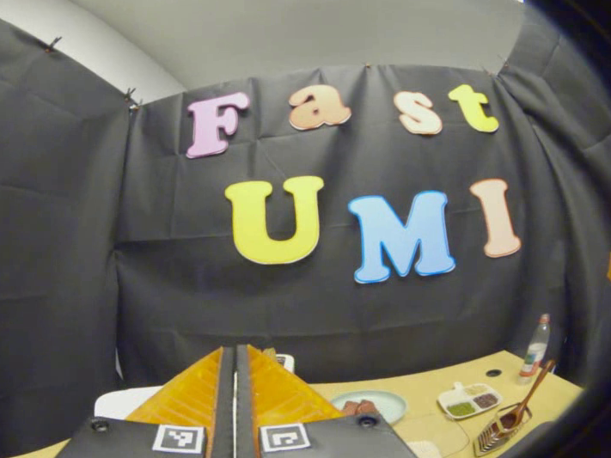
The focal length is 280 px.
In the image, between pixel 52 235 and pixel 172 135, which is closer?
pixel 52 235

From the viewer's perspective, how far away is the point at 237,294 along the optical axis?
0.905 m

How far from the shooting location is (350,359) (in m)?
0.820

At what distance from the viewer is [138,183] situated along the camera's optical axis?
1053 millimetres

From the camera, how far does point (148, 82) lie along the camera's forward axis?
2.075 metres

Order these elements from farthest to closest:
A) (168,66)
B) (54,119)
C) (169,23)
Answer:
(168,66)
(169,23)
(54,119)

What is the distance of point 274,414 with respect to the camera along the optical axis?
0.237 ft

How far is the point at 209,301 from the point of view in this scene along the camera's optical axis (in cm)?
90.6

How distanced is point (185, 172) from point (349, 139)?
0.689 metres

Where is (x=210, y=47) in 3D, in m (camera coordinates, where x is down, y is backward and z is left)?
(-2.166, -2.149, 0.827)

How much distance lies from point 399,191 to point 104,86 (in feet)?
4.847

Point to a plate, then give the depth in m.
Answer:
(390, 406), 0.559 m

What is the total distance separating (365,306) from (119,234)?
104.6 centimetres

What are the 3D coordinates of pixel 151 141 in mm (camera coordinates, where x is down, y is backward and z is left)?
(-497, -1117, 722)

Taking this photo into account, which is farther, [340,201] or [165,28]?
[165,28]

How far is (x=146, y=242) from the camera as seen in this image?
0.975m

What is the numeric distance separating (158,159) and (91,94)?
536 millimetres

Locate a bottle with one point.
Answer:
(534, 355)

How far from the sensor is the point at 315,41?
2.112 meters
